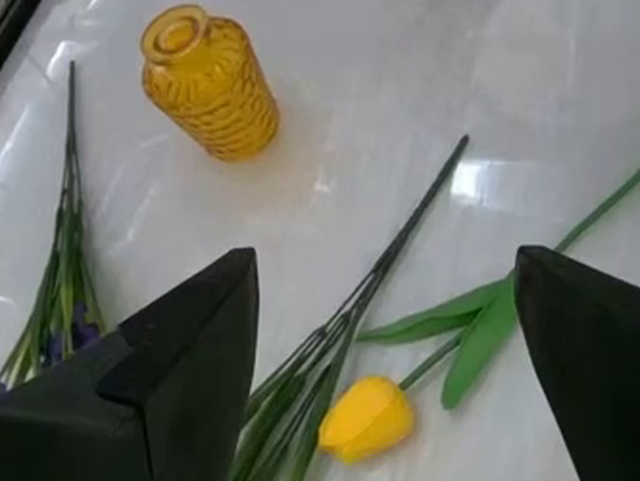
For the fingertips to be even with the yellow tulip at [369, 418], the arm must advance 144 millimeters.
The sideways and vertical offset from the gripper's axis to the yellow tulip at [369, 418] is 10 millimeters to the right and 156 millimeters down.
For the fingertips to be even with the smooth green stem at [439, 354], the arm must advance 175 millimeters.
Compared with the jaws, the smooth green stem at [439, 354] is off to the right.
